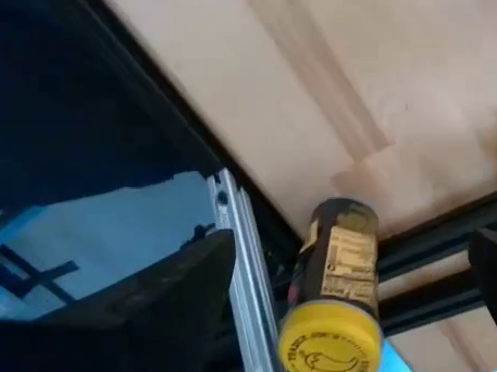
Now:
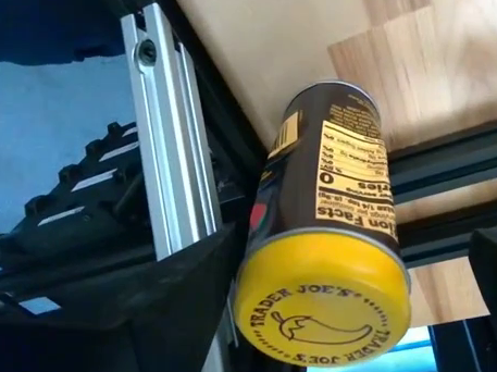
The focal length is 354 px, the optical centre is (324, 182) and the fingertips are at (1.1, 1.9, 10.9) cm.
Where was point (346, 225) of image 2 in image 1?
[338, 297]
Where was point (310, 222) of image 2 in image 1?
[318, 296]
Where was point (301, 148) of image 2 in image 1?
[318, 247]
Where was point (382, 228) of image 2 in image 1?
[362, 298]
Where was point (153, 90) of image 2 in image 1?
[227, 221]
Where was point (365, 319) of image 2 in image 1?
[353, 353]
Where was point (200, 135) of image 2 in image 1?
[257, 243]
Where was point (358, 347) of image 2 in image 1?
out of view
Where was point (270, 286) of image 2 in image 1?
[296, 334]
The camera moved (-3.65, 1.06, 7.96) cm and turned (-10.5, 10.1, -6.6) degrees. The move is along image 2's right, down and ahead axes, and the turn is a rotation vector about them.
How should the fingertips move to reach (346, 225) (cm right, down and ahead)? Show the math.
Match in image 1: (338, 297)
Lens distortion: small
With the camera's turn undone = (338, 297) rotated by (10.5, -10.1, 6.6) degrees = (267, 227)
Shift in x = 267 - 346 = -79 px
Pixels from centre = 267 - 324 = -57 px
Depth = (focal length * move right - pixels from centre * move ahead) / shift = (354 * (-3.65) - (-57) * 7.96) / (-79) = (-1292.1 - (-453.72)) / (-79) = -838.38 / (-79) = 10.6 cm
Right of the camera = (x - centre x) * depth / focal length = (346 - 324) * 10.6 / 354 = 0.7 cm
Down from the camera = (y - centre y) * depth / focal length = (225 - 182) * 10.6 / 354 = 1.3 cm
From the fingertips = (right, down, depth) - fingertips = (0.7, 1.3, 10.6) - (1.1, 1.9, 10.9) = (-0.4, -0.6, -0.3) cm
Between the fingers? yes
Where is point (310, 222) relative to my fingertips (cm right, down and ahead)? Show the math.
Match in image 1: (318, 296)
Lens distortion: small
With the camera's turn undone = (318, 296) rotated by (10.5, -10.1, 6.6) degrees = (247, 224)
Shift in x = 247 - 310 = -63 px
Pixels from centre = 247 - 324 = -77 px
Depth = (focal length * move right - pixels from centre * move ahead) / shift = (354 * (-3.65) - (-77) * 7.96) / (-63) = (-1292.1 - (-612.92)) / (-63) = -679.18 / (-63) = 10.8 cm
Right of the camera = (x - centre x) * depth / focal length = (310 - 324) * 10.8 / 354 = -0.4 cm
Down from the camera = (y - centre y) * depth / focal length = (222 - 182) * 10.8 / 354 = 1.2 cm
From the fingertips = (right, down, depth) - fingertips = (-0.4, 1.2, 10.8) - (1.1, 1.9, 10.9) = (-1.5, -0.7, -0.1) cm
Between the fingers? yes
